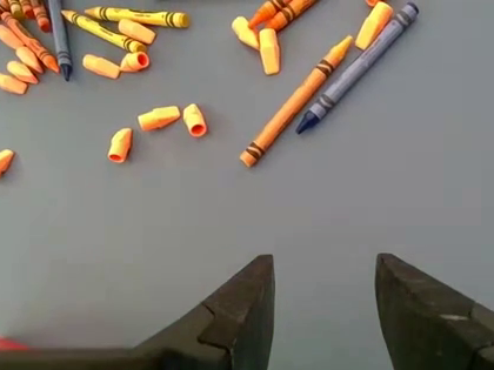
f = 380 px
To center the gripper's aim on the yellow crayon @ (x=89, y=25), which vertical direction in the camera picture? up
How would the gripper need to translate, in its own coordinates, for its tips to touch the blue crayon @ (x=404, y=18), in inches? 2.0 inches to the right; 3.2 inches up; 5.3 inches forward
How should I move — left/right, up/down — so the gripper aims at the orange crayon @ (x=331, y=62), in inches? 0.5 inches to the right; 2.3 inches up
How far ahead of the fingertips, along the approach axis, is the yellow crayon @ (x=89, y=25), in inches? 8.3 inches
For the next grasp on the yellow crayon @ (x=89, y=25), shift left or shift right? left
